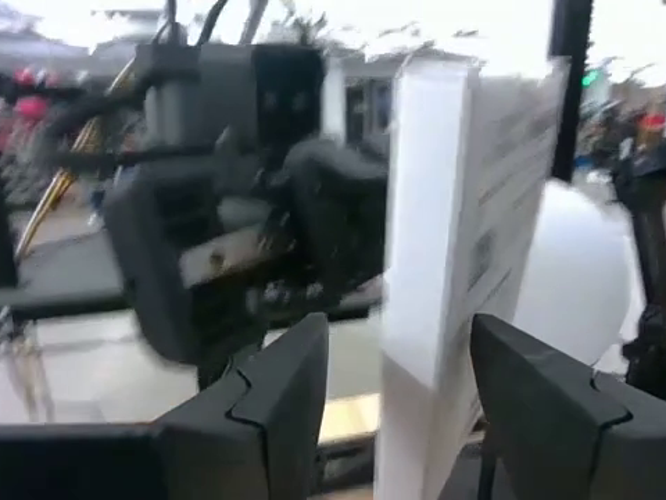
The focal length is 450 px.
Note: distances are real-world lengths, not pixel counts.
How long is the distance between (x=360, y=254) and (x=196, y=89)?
128 millimetres

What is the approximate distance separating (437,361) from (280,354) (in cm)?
3.6

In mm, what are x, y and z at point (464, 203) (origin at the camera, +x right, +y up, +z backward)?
(25, 9, -84)

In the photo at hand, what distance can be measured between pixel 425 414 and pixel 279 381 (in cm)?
4.7

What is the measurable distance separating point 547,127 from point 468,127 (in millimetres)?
64

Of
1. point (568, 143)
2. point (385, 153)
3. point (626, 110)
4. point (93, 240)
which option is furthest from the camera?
point (626, 110)

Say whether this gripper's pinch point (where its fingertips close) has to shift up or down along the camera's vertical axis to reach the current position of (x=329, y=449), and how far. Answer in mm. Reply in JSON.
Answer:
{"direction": "down", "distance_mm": 247}

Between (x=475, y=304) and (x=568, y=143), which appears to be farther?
(x=568, y=143)

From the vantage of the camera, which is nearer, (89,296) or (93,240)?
(89,296)

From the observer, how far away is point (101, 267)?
0.901m

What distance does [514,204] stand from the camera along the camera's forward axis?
4.60 inches

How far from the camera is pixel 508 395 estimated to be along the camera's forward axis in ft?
0.270

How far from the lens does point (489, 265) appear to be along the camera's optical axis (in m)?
0.109

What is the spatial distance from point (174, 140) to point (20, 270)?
2.510ft

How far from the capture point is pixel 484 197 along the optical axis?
0.095 meters

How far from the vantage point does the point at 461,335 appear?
10.3 cm

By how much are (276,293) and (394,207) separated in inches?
3.47

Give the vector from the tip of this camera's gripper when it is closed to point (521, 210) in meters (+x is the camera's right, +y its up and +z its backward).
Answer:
(0.036, 0.031, -0.016)

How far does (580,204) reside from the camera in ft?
1.200

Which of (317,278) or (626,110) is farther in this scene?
(626,110)

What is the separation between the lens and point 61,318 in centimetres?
81.0

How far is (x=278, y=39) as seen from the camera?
19.3cm

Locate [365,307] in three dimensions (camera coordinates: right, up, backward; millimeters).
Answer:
(70, -122, -949)

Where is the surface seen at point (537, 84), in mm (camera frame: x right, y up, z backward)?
(51, 41, -108)

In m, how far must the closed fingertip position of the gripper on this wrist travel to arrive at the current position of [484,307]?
0.025

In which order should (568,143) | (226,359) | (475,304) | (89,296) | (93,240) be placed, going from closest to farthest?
1. (475,304)
2. (226,359)
3. (568,143)
4. (89,296)
5. (93,240)

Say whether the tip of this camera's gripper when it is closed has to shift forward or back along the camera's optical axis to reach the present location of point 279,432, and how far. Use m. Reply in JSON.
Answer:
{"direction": "back", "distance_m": 0.043}
